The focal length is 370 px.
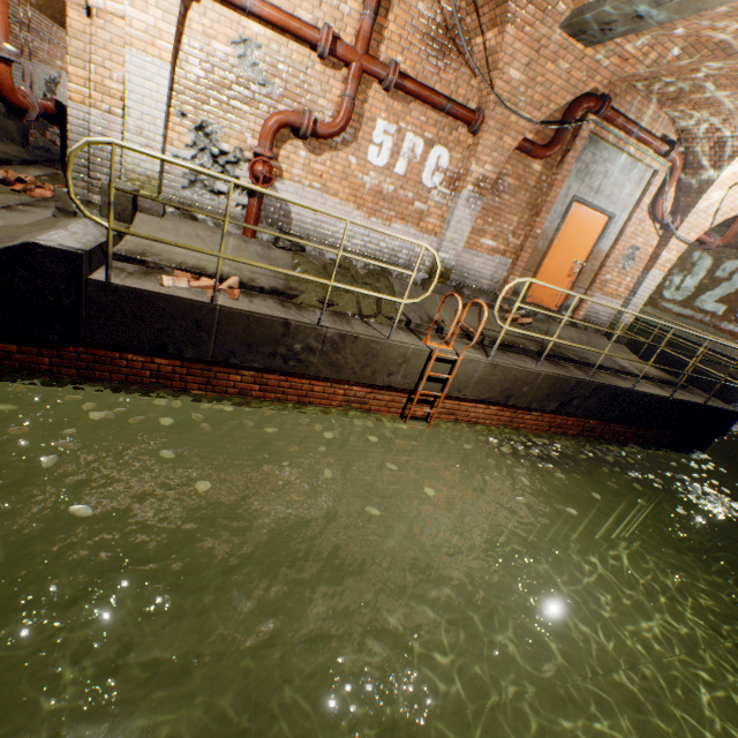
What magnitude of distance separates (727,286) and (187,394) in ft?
65.3

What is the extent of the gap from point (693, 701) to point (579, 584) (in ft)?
8.84

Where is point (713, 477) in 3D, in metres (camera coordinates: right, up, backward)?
(11.74, -3.72, -12.59)

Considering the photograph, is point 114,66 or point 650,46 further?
point 650,46

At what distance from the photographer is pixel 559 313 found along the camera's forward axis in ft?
27.8

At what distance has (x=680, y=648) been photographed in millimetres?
8453

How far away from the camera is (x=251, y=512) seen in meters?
5.87

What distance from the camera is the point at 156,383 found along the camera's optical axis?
4422mm

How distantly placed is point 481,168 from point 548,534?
8.23m

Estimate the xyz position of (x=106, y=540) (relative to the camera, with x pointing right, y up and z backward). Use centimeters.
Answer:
(-379, -247, -533)

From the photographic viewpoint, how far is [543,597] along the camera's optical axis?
811 centimetres

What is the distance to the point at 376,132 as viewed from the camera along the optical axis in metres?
5.79

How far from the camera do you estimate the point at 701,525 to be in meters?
12.5

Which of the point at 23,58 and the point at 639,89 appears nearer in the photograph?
the point at 639,89

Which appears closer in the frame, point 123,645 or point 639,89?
point 123,645

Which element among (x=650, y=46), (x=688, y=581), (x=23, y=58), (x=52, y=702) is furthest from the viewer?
(x=688, y=581)

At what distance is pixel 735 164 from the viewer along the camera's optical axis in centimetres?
677

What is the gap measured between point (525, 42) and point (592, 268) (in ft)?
15.6

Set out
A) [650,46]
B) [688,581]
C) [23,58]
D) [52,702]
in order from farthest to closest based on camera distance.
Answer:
[688,581] > [23,58] > [650,46] > [52,702]

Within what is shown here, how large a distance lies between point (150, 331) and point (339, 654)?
5730 millimetres

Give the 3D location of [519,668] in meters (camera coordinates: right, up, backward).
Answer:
(2.79, -5.55, -6.84)

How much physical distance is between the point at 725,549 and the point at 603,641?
7435mm

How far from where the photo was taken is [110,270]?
3740 mm
